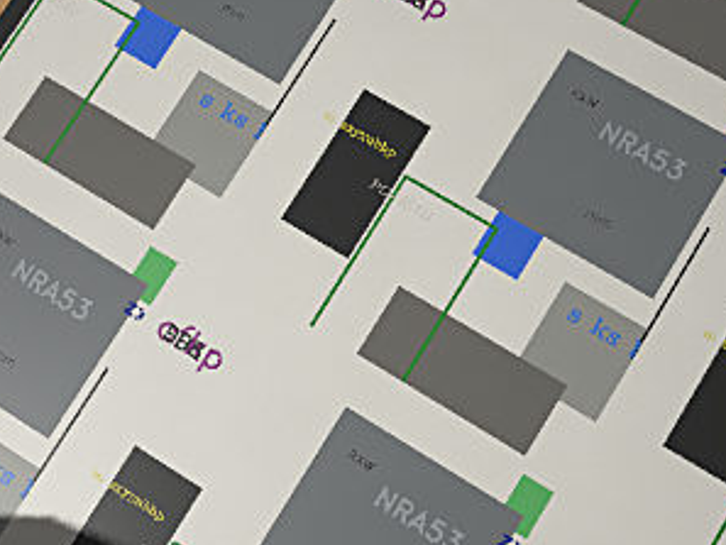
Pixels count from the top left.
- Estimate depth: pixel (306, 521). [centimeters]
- 11.5 centimeters, roughly.
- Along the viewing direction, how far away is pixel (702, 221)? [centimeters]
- Estimated at 12.8 centimeters.
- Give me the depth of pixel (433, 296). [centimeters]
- Roughly 12.4 centimeters.
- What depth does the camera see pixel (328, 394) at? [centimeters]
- The camera is 11.9 centimeters from pixel (328, 394).
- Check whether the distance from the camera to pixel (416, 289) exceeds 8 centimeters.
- yep
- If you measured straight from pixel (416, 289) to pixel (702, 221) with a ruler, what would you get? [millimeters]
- About 42 millimeters apart.
